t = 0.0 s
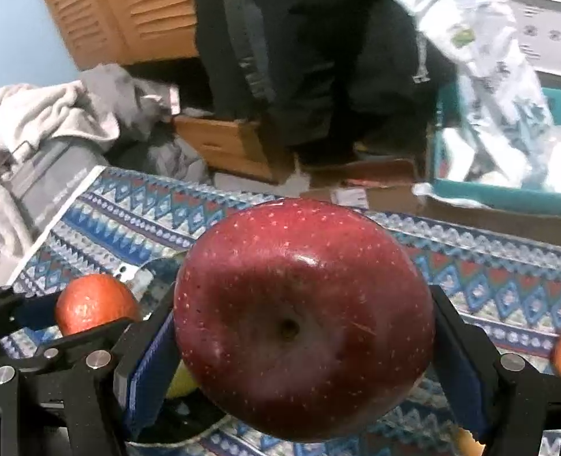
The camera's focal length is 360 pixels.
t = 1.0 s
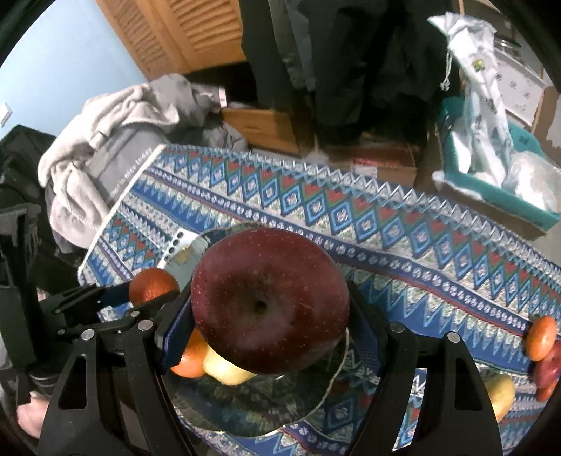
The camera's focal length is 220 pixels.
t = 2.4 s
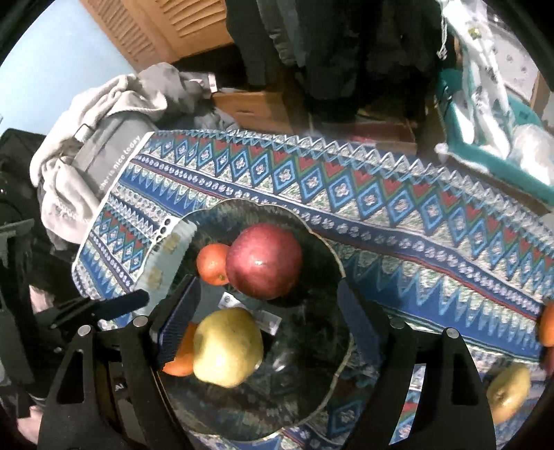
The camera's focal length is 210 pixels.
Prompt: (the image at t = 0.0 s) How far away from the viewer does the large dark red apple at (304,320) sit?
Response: 0.076 m

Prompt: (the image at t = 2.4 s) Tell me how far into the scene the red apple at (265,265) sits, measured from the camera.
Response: 0.161 m

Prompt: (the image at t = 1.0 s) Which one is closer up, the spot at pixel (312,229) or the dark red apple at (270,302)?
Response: the dark red apple at (270,302)

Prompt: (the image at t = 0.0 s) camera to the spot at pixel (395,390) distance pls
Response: 0.076 m

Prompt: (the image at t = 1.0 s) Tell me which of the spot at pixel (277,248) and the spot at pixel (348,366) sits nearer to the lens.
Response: the spot at pixel (277,248)

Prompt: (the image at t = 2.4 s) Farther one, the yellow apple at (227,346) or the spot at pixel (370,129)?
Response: the spot at pixel (370,129)

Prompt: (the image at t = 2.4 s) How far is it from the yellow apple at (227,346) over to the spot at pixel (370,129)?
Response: 0.657 m

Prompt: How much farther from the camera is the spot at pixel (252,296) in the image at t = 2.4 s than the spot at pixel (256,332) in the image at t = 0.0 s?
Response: 0.093 m

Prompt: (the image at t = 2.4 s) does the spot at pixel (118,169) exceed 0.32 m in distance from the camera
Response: yes

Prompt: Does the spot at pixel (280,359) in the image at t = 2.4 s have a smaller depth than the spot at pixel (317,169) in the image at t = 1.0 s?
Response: yes

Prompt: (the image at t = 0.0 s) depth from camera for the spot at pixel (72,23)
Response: 0.885 m

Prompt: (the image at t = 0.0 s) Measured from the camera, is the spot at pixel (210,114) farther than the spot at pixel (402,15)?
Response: yes

